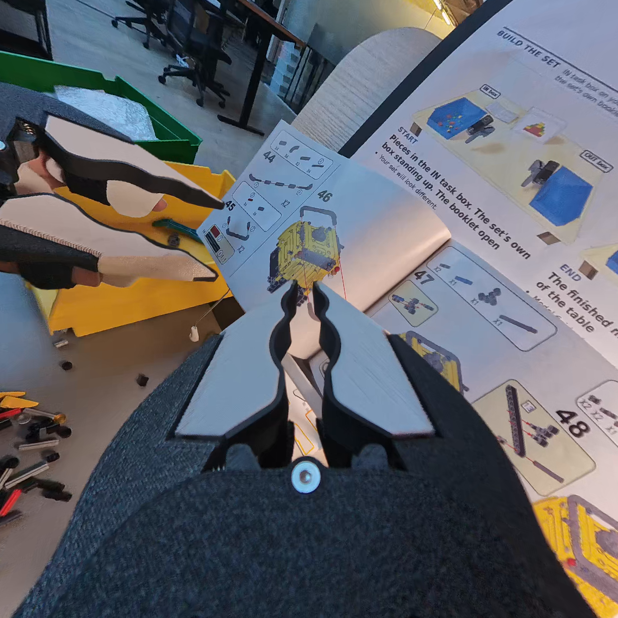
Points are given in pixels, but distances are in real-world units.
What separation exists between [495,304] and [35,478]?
0.35 m

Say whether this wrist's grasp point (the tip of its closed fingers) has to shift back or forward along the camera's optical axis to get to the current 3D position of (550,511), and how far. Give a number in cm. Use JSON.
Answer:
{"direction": "back", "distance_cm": 3.5}

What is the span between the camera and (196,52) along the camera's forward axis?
8.585 ft

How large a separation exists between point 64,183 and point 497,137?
0.27 metres

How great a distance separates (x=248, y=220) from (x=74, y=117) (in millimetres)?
114

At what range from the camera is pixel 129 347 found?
302 millimetres

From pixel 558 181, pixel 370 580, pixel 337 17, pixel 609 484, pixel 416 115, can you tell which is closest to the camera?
pixel 370 580

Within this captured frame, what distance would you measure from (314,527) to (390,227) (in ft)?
0.50

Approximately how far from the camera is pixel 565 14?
154mm

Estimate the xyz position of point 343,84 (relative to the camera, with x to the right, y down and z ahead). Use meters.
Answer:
(0.027, -0.176, 0.203)

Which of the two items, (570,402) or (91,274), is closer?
(570,402)

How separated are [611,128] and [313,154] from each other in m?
0.17

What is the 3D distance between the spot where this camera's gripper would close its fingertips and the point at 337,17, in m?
5.71

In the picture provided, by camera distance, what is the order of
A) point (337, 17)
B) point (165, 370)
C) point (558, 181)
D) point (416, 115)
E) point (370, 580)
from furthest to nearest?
1. point (337, 17)
2. point (165, 370)
3. point (416, 115)
4. point (558, 181)
5. point (370, 580)

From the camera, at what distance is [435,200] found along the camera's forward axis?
168mm

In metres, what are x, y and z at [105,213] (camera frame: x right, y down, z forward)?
(-0.296, -0.139, 0.377)

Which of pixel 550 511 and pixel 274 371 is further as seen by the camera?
pixel 550 511

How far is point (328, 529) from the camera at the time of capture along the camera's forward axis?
0.04m

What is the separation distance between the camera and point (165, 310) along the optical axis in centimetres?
33.8

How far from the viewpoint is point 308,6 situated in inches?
162.09

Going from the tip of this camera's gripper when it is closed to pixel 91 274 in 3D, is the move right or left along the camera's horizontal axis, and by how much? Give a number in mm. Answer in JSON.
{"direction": "left", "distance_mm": 125}

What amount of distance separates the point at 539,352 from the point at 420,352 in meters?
0.05

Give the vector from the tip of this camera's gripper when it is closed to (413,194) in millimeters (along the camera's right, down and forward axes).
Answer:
(70, -62, 21)

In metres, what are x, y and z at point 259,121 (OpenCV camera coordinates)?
(-0.650, -2.462, 3.410)

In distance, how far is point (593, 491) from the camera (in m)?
0.11

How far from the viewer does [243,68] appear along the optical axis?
3.95 meters

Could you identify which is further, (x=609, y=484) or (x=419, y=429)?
(x=609, y=484)
